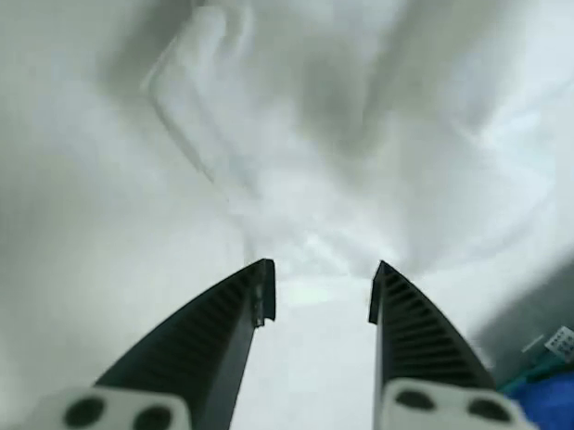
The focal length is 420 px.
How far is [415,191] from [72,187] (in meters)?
0.142

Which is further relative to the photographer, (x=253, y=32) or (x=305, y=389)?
(x=305, y=389)

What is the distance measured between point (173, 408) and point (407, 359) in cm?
4.7

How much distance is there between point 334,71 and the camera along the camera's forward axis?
16.1 centimetres

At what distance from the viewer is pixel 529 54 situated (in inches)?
6.40

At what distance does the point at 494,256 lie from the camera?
7.46 inches

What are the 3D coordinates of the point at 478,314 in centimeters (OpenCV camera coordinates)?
(9.2, 4.8, 19.9)

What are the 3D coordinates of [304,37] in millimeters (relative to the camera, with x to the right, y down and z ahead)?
(7, -67, 157)

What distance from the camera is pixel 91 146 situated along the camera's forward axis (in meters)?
0.167

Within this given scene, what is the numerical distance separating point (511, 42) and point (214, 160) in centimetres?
12.5

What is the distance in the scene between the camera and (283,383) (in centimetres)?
20.6

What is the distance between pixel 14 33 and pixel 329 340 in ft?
0.587

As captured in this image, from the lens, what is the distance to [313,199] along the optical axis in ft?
0.582

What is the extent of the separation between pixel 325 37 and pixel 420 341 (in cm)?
11.6

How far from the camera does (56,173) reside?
0.169 m

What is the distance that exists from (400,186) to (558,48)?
0.081 m

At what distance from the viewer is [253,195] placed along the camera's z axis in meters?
0.176

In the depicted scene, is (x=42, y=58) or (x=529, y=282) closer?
(x=42, y=58)

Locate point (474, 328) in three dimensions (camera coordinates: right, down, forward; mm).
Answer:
(91, 55, 201)

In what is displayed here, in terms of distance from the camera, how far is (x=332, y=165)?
0.568ft
